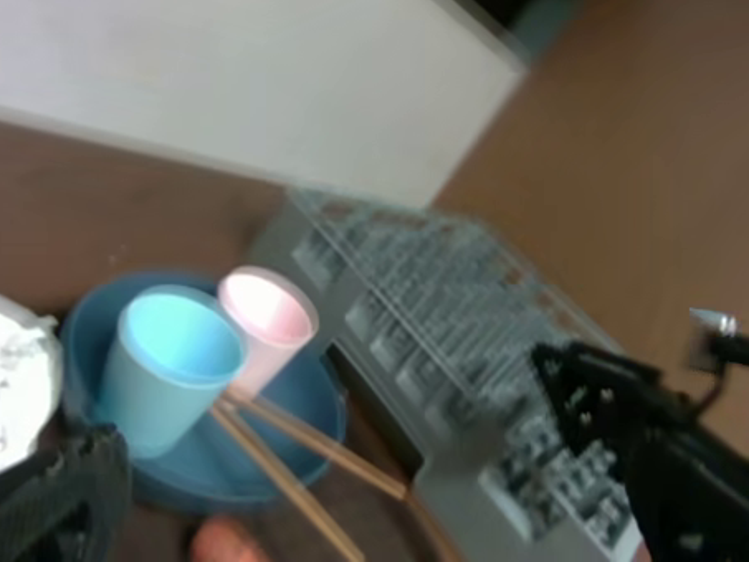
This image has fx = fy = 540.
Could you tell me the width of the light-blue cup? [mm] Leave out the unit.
95
